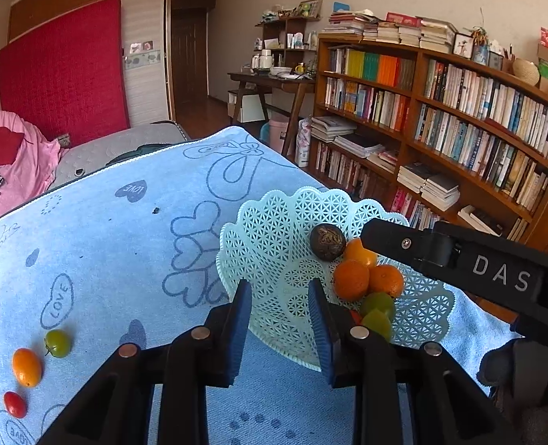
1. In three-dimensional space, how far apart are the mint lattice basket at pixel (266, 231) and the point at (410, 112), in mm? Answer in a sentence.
The distance separating the mint lattice basket at pixel (266, 231) and the point at (410, 112) is roughly 1226 mm.
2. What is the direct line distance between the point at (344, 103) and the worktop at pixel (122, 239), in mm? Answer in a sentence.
The straight-line distance between the point at (344, 103) and the worktop at pixel (122, 239) is 1636 mm.
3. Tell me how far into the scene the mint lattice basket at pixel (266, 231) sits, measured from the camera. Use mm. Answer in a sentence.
Along the camera's viewing axis, the mint lattice basket at pixel (266, 231) is 255 mm out.
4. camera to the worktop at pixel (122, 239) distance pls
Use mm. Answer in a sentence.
The z-distance from the camera to the worktop at pixel (122, 239) is 283 mm.
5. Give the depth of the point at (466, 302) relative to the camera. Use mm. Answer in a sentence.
Seen from the camera, the point at (466, 302) lies at a depth of 214 mm.
